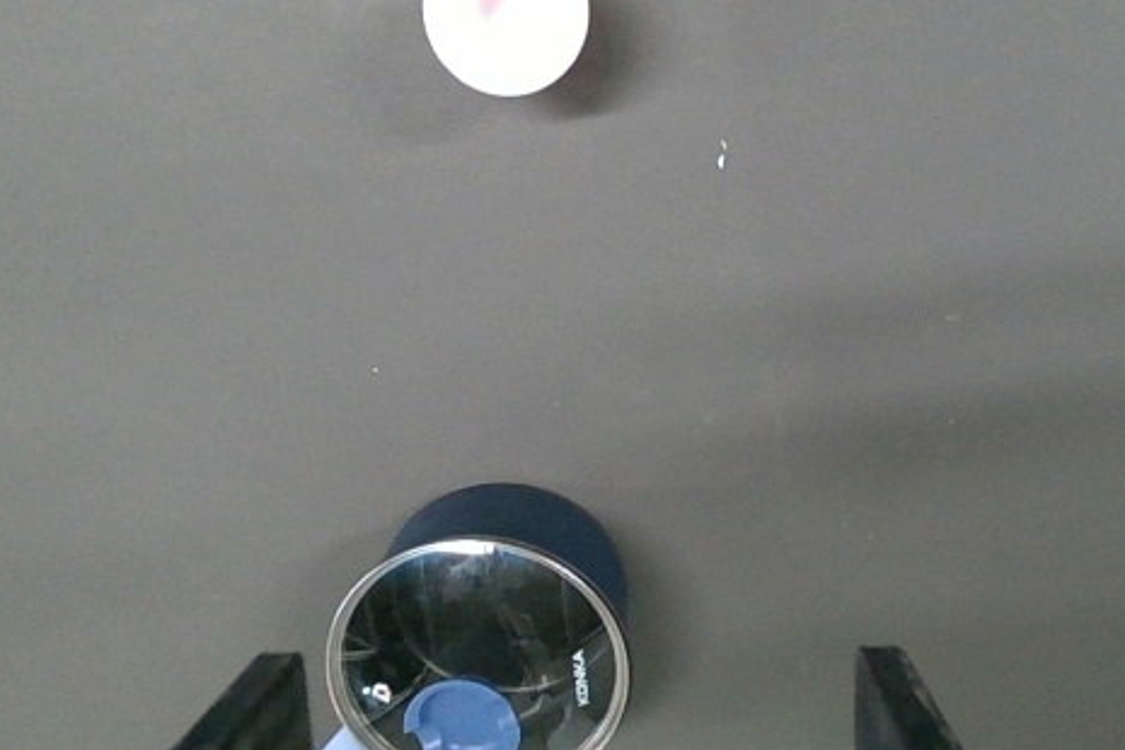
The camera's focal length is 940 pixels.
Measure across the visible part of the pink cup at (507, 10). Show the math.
Real size ≈ 7.7 cm
Edge pixels: (422, 10), (589, 10)
Size in pixels = 589 − 422 = 167 px
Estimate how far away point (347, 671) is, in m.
0.534
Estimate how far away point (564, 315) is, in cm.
55.5
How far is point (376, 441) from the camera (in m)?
0.581
